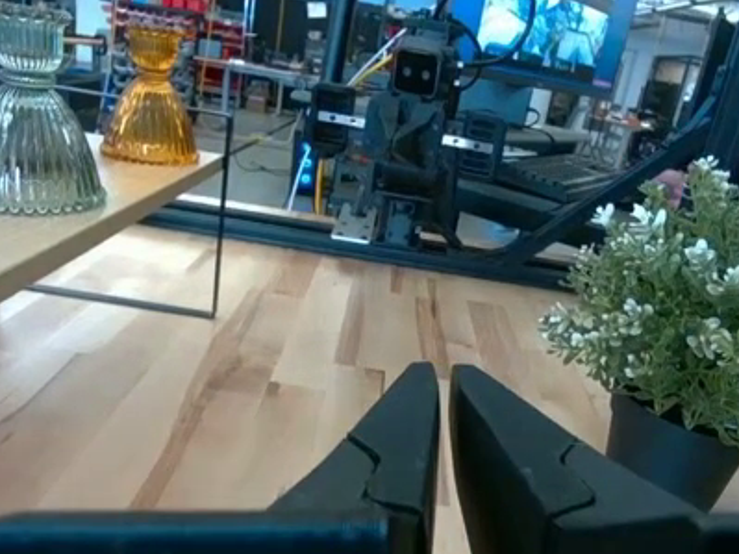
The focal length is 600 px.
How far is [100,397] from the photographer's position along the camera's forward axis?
1.082 ft

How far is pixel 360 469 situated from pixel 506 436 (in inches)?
0.82

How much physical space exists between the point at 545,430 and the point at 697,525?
0.04 m

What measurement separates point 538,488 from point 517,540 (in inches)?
0.40

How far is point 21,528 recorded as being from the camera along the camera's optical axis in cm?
3.6

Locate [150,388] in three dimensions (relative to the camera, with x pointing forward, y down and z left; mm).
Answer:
(345, 63, 124)

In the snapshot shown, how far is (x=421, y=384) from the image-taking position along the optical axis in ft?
0.32

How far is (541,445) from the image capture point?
0.07 meters

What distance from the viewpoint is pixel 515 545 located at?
6.9cm

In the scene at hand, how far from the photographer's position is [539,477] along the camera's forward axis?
2.55 inches

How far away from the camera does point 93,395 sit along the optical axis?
330 millimetres

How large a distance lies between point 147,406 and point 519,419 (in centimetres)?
29.1

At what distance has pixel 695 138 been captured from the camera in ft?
2.27

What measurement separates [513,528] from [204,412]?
0.950 feet

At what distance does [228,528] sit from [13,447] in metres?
0.30

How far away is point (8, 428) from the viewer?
0.30 m

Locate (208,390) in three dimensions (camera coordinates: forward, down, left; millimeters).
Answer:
(352, 66, 94)

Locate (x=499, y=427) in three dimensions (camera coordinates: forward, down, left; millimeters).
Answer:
(79, 20, -17)
